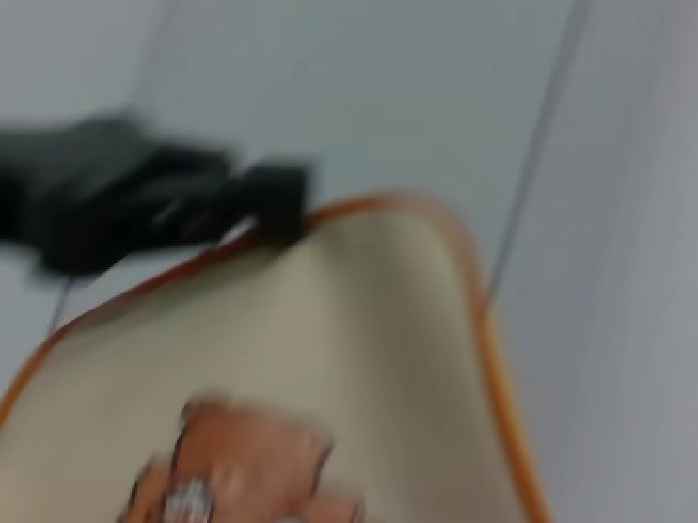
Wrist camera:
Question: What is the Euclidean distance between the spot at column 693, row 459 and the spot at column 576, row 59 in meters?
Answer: 0.274 meters.

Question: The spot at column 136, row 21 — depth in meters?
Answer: 0.984 meters.

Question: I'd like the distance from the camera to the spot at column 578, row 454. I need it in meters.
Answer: 0.735 meters.

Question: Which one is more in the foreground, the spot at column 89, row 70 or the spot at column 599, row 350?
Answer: The spot at column 599, row 350.

